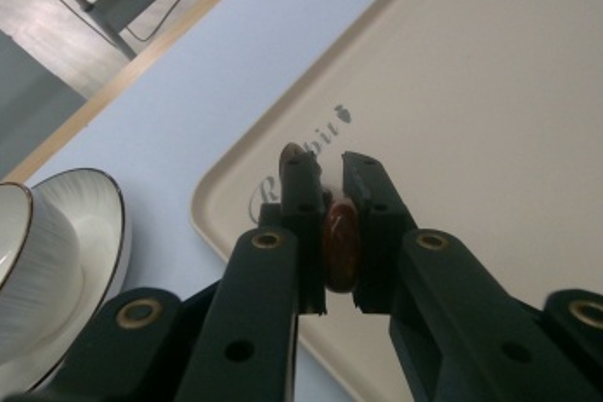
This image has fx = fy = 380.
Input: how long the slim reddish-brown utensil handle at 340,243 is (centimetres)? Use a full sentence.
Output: Taking its longest dimension, the slim reddish-brown utensil handle at 340,243 measures about 2.2 centimetres.
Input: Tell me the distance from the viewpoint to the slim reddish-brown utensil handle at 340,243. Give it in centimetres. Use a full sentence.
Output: In camera coordinates, the slim reddish-brown utensil handle at 340,243 has a depth of 8.9 centimetres.
